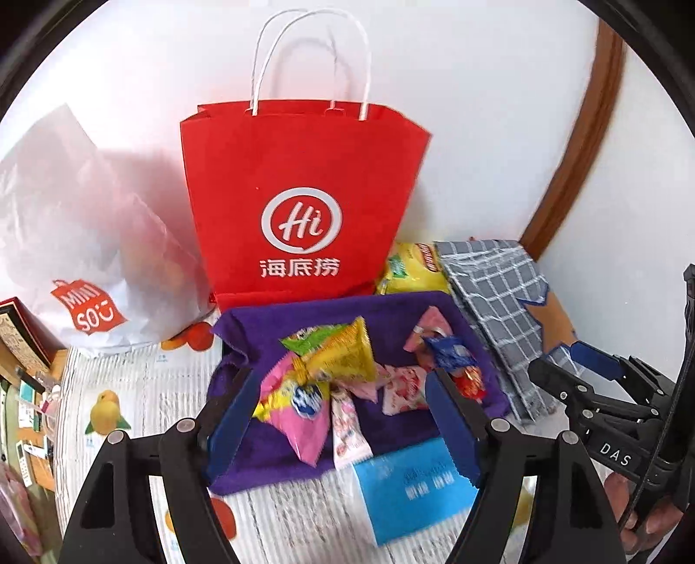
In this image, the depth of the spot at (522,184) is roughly 42.9 centimetres.
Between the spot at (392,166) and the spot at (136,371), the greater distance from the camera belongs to the spot at (136,371).
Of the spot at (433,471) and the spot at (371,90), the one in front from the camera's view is the spot at (433,471).
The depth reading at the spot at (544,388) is 12.9 centimetres.
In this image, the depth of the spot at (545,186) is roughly 44.4 centimetres.
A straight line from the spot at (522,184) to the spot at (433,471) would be 55.2 centimetres long.
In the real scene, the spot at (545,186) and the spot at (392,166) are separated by 49.4 centimetres, point to point.
